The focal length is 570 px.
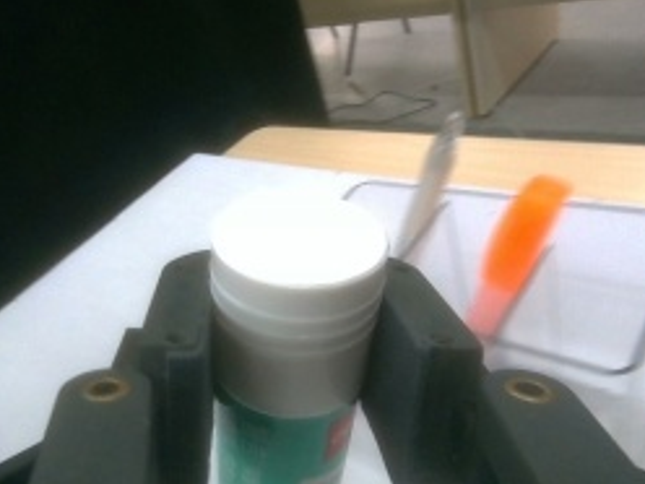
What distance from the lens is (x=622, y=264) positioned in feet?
0.731

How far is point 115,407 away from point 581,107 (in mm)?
1897

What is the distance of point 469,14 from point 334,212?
1.750m

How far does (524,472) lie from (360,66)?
2.528 meters

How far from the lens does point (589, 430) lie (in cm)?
6.7

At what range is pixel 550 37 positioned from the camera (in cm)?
208.1

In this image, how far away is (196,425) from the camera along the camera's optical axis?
0.072 metres

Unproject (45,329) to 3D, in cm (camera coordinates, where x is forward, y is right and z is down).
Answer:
(42.6, -22.2, 7.0)

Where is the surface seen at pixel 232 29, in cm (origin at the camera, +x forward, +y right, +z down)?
(118.1, -19.0, -44.4)

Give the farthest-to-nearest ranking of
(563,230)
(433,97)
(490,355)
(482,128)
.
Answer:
(433,97), (482,128), (563,230), (490,355)

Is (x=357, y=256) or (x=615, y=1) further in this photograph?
(x=615, y=1)

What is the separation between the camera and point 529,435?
65mm

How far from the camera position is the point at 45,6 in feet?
2.811

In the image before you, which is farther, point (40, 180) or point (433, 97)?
point (433, 97)

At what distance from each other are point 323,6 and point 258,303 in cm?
204.0

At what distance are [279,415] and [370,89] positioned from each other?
2.251 meters

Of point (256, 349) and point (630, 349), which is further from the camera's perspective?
point (630, 349)

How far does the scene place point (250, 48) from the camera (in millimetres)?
1230

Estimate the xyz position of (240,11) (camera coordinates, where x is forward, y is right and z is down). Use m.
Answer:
(1.193, -0.175, -0.486)

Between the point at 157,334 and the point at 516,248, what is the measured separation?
17.1 centimetres

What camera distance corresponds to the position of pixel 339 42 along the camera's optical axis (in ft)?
8.949

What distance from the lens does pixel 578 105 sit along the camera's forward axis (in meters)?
1.767

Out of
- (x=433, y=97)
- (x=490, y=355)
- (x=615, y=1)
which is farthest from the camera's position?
(x=615, y=1)
